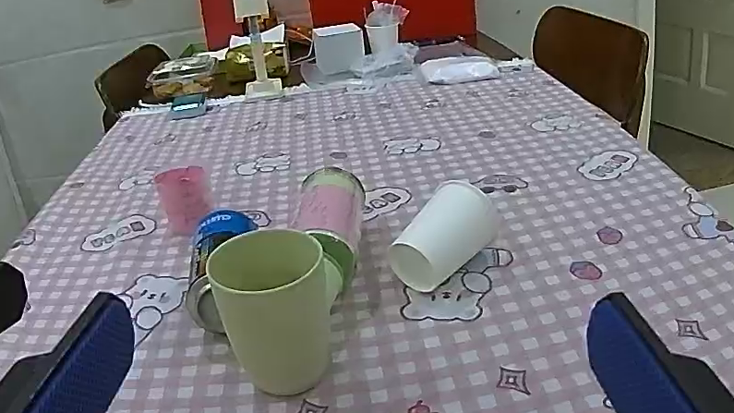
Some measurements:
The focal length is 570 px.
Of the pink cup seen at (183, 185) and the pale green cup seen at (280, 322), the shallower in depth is the pale green cup.
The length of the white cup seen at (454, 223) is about 11 centimeters.
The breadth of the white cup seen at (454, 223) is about 6 centimeters.
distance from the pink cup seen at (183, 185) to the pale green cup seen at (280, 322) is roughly 29 centimeters
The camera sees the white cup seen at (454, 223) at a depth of 49 centimeters.
